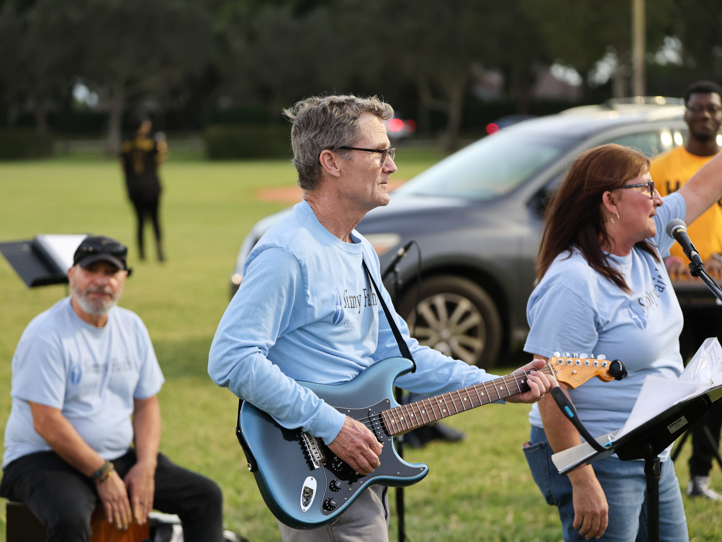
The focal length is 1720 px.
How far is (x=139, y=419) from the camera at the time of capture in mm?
8193

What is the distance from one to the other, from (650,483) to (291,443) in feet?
3.54

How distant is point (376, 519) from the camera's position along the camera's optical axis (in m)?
5.45

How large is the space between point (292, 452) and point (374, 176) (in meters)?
0.89

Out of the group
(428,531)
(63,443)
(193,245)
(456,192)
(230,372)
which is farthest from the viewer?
(193,245)

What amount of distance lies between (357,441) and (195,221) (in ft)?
115

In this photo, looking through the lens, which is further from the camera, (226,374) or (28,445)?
(28,445)

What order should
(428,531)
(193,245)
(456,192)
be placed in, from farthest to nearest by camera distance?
(193,245) → (456,192) → (428,531)

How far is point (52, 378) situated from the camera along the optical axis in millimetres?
7503

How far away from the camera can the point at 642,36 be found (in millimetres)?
52049

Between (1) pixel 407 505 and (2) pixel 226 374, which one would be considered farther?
(1) pixel 407 505

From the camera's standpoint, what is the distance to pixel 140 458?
777cm

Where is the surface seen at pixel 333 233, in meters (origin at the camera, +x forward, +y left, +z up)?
(5.48, 0.09, 0.12)

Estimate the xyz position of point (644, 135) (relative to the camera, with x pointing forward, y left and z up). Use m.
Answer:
(13.92, -2.29, 1.09)

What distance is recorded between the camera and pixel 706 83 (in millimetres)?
10286

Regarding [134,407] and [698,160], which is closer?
[134,407]

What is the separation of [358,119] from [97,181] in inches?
2279

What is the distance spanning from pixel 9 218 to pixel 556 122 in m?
25.6

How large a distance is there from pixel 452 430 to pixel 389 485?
6.36 m

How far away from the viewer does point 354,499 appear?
17.5 ft

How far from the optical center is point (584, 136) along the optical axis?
14201 mm

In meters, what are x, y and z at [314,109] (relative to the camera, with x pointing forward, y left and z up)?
(5.40, 0.14, 0.50)

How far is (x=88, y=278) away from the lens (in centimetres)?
784
